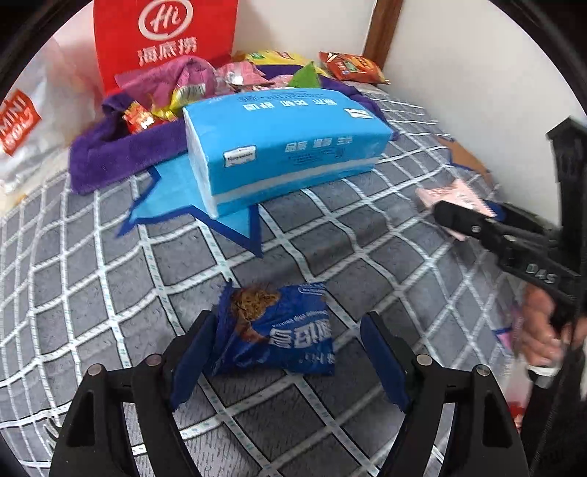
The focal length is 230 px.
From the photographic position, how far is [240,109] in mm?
129

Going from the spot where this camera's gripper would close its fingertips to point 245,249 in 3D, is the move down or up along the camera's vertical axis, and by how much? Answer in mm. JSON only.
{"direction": "up", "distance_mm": 39}

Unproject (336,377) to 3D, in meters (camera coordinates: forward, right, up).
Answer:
(0.107, 0.026, -0.066)

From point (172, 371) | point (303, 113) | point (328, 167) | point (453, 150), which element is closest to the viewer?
point (172, 371)

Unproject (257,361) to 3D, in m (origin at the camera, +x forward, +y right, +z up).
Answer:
(0.101, -0.016, -0.052)

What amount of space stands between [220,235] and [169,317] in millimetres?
63

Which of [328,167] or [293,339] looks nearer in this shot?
[293,339]

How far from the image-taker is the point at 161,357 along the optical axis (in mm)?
69

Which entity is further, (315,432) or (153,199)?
(153,199)

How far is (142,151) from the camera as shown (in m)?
0.152

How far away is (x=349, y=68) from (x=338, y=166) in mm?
456

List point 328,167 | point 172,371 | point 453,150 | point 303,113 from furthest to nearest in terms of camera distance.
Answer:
1. point 453,150
2. point 328,167
3. point 303,113
4. point 172,371

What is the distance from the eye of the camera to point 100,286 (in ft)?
0.366

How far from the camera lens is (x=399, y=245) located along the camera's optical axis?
15.8cm

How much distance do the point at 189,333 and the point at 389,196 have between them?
0.191 metres

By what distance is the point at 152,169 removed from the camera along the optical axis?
0.168 meters

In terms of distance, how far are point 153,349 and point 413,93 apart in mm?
765

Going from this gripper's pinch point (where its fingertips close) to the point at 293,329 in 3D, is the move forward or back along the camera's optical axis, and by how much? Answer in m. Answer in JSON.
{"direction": "back", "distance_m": 0.022}

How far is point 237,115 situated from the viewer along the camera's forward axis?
12.5 centimetres

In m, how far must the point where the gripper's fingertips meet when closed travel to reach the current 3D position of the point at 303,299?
0.018

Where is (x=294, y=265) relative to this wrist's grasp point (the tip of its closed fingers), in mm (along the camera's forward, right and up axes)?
(11, 3, 29)

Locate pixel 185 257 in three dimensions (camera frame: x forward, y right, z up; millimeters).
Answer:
(133, -66, -2)

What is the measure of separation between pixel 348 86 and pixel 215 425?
0.384m

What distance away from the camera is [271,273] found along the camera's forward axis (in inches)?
5.38

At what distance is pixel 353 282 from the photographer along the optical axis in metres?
0.138

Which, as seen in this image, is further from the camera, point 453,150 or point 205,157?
point 453,150

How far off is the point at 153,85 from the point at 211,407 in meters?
0.243
